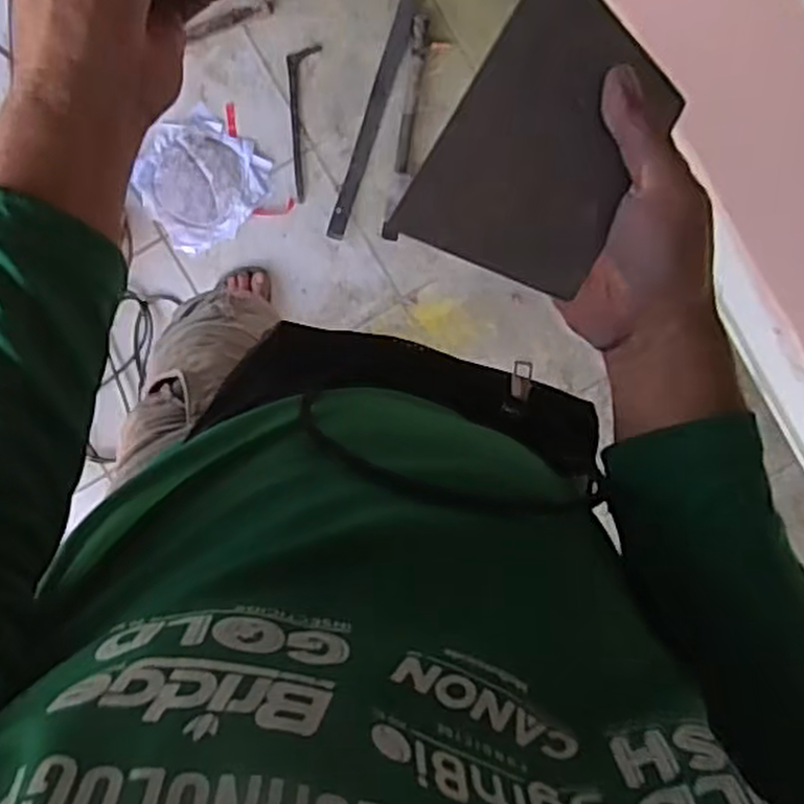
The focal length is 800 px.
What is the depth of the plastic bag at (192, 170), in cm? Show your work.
Opposite edges: (254, 142), (170, 244)
Physical size across the line of sight ≈ 24.1 cm
Size in pixels = √((254 − 170)² + (244 − 142)²) = 132 px
Depth = focal length × physical size / size in pixels = 800 × 24.1 / 132 = 146.1 cm
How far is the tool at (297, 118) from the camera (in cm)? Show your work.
Opposite edges: (313, 44), (296, 203)
Physical size across the line of sight ≈ 29.0 cm
Size in pixels = √((313 − 296)² + (203 − 44)²) = 160 px
Depth = focal length × physical size / size in pixels = 800 × 29.0 / 160 = 145.0 cm
